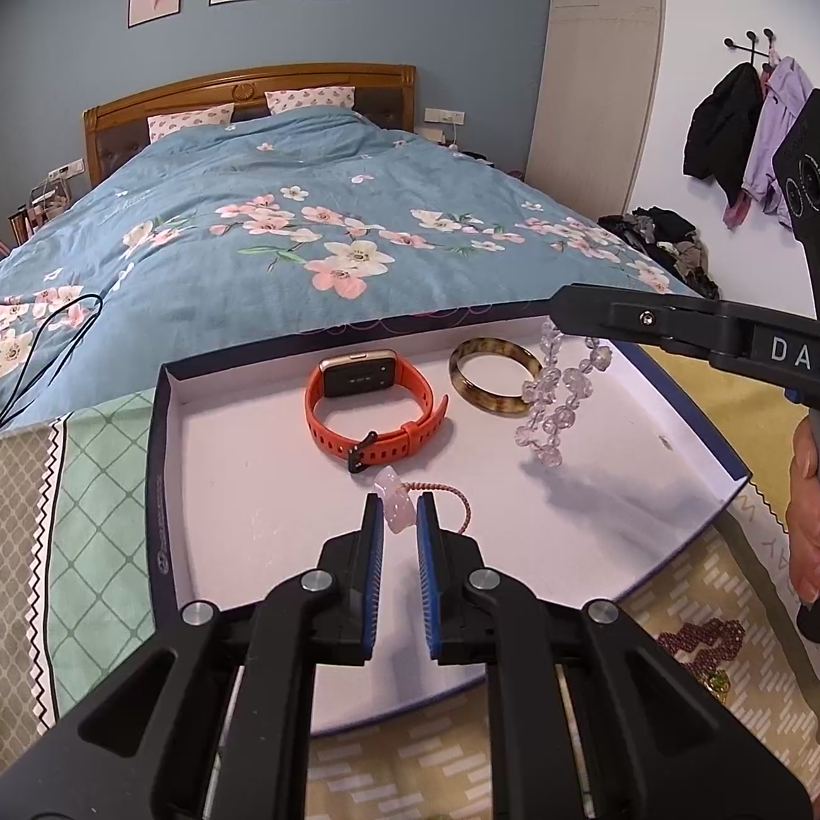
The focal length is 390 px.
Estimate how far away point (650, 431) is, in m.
0.218
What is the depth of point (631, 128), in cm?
129.6
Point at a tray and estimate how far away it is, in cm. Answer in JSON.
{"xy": [243, 496], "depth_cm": 16.8}
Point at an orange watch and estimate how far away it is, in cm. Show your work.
Pixel: (369, 371)
Edge pixels: (319, 364), (417, 451)
Size in pixels = √((417 − 319)² + (451 − 364)²) = 131 px
Physical size ≈ 6.7 cm
Depth = focal length × physical size / size in pixels = 390 × 6.7 / 131 = 19.9 cm
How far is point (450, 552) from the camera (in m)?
0.090
